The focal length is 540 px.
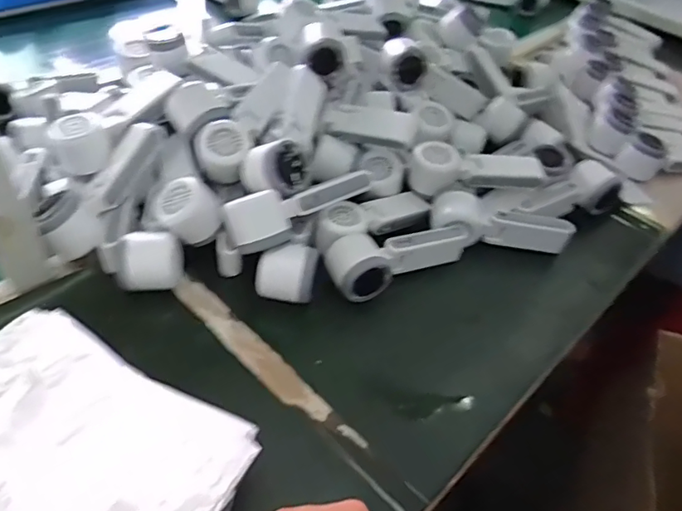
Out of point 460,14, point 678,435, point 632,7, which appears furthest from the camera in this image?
point 632,7

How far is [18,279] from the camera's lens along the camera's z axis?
528 millimetres

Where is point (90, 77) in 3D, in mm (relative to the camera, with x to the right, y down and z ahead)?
(-376, -268, 817)

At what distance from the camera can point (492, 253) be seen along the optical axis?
2.296 ft

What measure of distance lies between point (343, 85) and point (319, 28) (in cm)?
8.1

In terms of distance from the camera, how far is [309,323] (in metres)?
0.613

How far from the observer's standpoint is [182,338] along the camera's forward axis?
0.535 meters

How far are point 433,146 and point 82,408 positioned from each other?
47.2 centimetres

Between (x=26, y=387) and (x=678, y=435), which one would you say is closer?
(x=26, y=387)

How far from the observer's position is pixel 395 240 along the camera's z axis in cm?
61.4

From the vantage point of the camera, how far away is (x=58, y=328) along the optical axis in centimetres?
45.9

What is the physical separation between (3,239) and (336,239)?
0.321 metres

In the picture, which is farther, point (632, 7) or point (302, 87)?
point (632, 7)

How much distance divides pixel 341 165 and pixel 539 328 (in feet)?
1.016

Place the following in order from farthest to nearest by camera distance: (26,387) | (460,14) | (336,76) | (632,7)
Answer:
(632,7)
(460,14)
(336,76)
(26,387)

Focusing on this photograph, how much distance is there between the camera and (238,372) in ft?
1.694

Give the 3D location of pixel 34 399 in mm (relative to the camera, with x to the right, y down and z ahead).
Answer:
(-231, 108, 408)

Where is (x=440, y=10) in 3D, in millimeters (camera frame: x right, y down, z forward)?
(153, -378, 838)

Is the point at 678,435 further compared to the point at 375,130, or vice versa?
the point at 678,435

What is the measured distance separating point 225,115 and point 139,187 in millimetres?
124

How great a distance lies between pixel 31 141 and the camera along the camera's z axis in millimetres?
654

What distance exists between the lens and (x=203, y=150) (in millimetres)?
592

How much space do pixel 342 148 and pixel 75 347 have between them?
0.368 m
